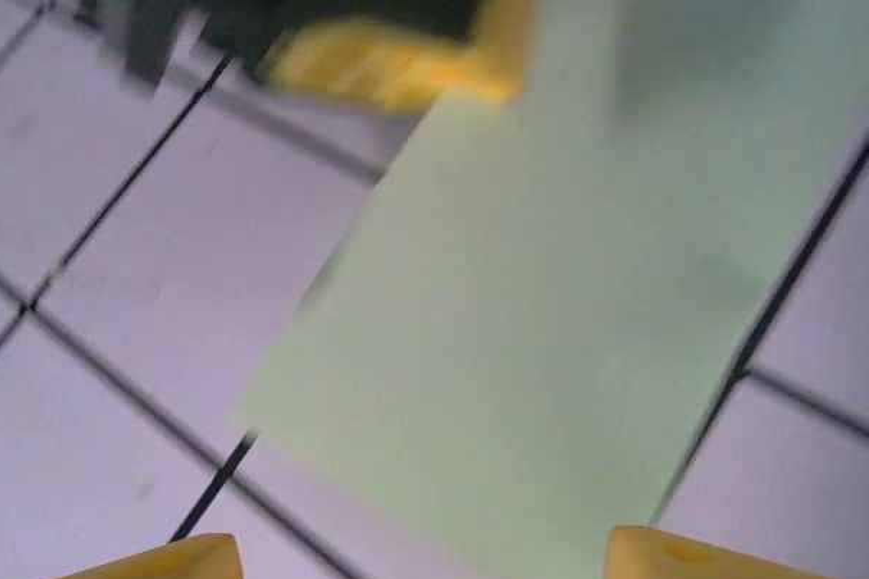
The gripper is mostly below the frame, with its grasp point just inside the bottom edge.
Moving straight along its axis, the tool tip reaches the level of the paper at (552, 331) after seven centimetres.
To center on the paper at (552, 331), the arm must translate right.
